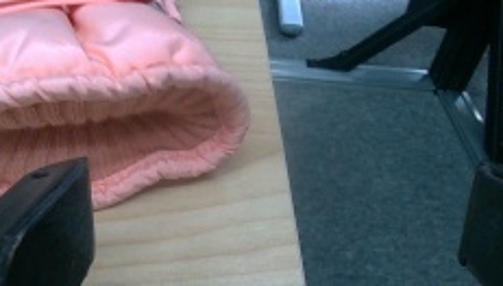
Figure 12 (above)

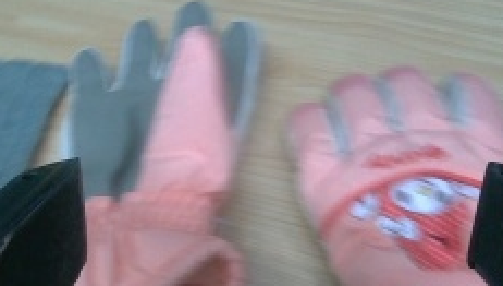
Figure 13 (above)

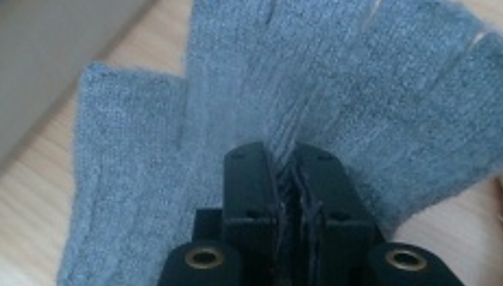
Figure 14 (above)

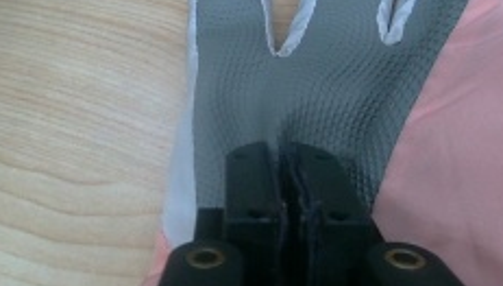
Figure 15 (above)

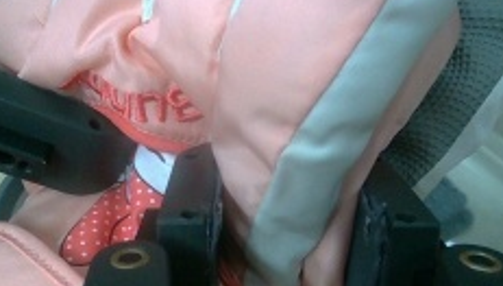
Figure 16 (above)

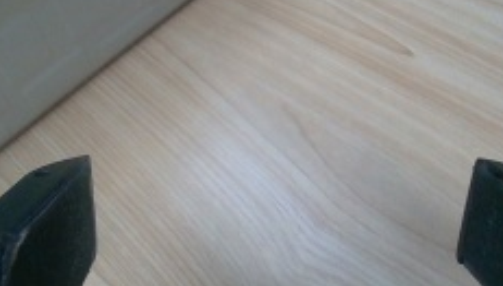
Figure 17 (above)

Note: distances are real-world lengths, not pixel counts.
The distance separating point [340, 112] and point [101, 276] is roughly 11.2 centimeters.
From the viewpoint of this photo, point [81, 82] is 20.8 centimeters away.
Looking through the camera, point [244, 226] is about 17.0 centimeters away.
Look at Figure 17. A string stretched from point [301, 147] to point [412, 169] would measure 4.2 centimeters.
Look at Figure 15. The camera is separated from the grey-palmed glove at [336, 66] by 13.7 centimeters.
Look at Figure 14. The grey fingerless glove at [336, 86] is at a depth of 12.0 centimeters.
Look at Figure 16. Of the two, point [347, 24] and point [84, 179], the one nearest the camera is point [347, 24].
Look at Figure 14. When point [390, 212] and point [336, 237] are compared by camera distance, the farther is point [390, 212].
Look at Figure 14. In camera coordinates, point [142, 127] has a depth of 14.1 centimeters.
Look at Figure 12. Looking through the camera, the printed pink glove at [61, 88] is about 11.7 centimeters away.
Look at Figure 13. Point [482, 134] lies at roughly 22.2 centimeters from the camera.
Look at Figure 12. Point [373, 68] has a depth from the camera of 135.2 centimeters.
